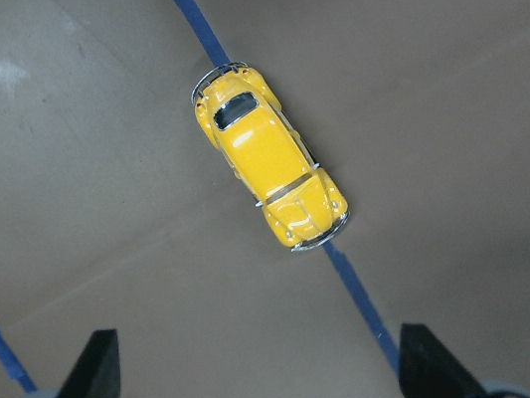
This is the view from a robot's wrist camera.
What's the sideways direction that gets the gripper clear of the blue tape grid at (196, 14)?
Right
If you start at the blue tape grid at (196, 14) and move toward the car at (241, 116) in the picture, do you go down or up?
Down
